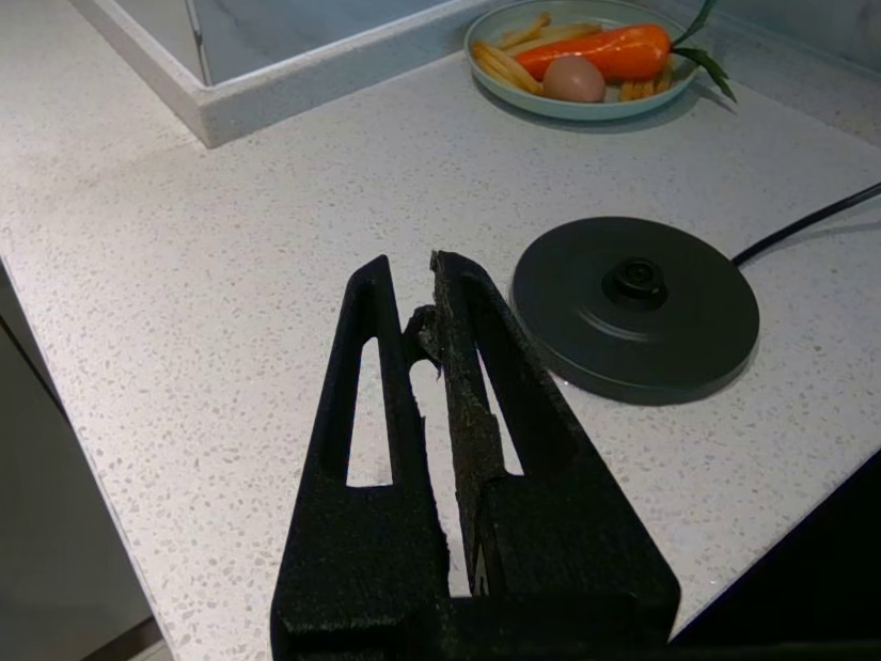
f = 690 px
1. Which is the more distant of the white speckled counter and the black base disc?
That would be the white speckled counter.
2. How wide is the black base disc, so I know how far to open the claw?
Approximately 13.3 centimetres.
